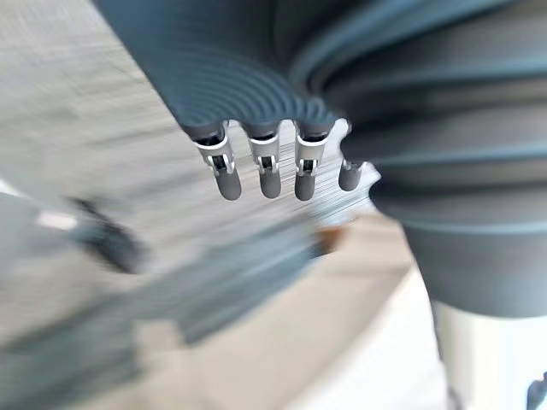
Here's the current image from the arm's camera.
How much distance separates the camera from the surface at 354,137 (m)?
0.070
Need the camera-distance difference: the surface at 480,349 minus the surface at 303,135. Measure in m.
-0.033
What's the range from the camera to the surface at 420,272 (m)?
0.093
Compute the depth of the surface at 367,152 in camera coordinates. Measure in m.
0.066
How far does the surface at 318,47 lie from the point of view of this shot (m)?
0.053
